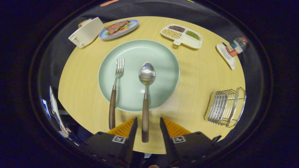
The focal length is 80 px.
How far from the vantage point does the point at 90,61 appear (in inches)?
8.08

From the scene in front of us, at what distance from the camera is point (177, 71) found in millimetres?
160

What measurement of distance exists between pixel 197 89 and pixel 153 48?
17.8cm

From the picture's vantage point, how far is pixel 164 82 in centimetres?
17.4

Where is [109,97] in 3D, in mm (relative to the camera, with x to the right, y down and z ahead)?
(-103, 34, 162)

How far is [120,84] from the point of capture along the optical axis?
0.178 metres

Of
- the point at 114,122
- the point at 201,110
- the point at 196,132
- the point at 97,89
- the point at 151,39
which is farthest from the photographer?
the point at 151,39

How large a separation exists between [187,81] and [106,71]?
0.726ft

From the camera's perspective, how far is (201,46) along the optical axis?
20.7 centimetres

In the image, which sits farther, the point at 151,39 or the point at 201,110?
the point at 151,39

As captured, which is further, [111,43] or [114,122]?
[111,43]

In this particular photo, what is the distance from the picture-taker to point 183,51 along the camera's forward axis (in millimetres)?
202

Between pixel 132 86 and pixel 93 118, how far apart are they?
19.1cm

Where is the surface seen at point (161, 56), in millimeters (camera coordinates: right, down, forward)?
(25, -90, 188)

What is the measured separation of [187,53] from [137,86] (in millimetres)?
192

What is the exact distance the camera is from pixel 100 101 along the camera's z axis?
175mm

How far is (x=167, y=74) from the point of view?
0.580ft
